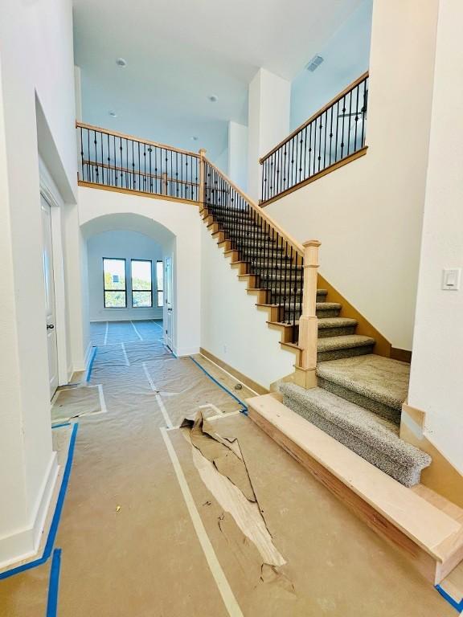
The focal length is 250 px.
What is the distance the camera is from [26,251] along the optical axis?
1312mm

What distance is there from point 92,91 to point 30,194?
21.0 feet

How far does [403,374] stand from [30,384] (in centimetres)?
271

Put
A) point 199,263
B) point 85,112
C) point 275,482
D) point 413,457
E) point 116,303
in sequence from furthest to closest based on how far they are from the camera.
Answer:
point 116,303
point 85,112
point 199,263
point 275,482
point 413,457

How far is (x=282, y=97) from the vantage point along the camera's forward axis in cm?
536

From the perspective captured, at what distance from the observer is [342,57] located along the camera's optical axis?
4.85m

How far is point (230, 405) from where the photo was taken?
2846mm

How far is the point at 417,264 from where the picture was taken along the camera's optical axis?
2.50 m

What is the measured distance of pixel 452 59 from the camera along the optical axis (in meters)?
1.32

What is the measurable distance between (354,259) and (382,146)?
49.1 inches

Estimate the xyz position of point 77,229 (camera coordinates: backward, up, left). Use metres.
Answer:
(-3.73, 1.16, 2.26)

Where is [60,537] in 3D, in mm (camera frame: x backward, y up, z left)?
(-1335, -1204, 899)

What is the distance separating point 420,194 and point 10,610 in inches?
153

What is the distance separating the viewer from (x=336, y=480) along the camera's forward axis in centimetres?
161

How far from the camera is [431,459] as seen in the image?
4.78ft

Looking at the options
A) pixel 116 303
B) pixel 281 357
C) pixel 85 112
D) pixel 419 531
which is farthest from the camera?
pixel 116 303

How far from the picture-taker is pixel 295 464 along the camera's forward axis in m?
1.92

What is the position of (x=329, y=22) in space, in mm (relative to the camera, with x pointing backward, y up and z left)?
(-4230, 4769, -1643)

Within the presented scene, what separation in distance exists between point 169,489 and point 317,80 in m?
7.50

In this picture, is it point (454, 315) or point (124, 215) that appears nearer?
point (454, 315)

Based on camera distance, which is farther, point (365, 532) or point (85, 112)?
point (85, 112)

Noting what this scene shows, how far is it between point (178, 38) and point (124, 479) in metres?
6.51

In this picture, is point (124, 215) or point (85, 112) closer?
point (124, 215)
